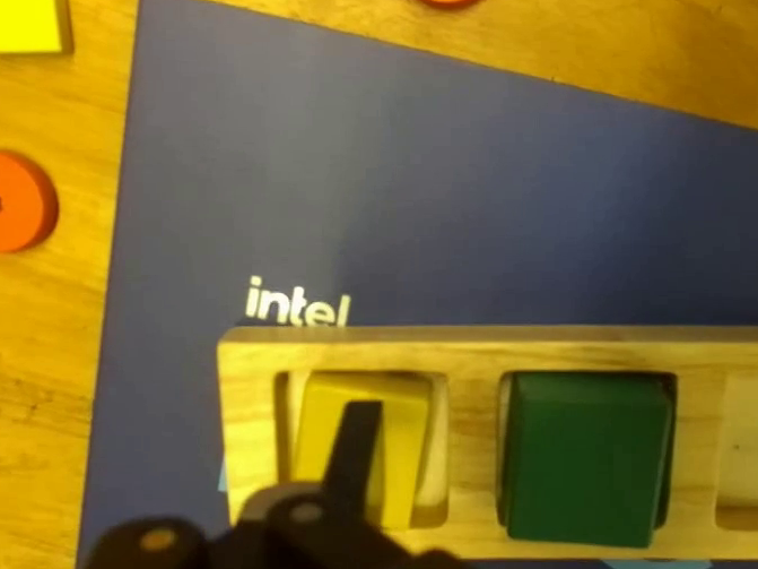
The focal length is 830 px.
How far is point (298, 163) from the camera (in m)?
0.184
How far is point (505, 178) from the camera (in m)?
0.184
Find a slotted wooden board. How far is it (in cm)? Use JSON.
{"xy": [473, 444], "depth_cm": 18.9}
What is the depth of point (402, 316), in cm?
19.4
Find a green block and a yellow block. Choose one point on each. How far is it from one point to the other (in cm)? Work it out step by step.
Green block: pixel (587, 460), depth ≈ 17.6 cm
Yellow block: pixel (409, 421), depth ≈ 18.2 cm
Difference in the image plane ≈ 3.9 cm
Depth difference = 18.2 - 17.6 = 0.6 cm
Straight-line distance = √(difference in the image plane² + depth difference²) = √(3.9² + 0.6²) = 3.9 cm
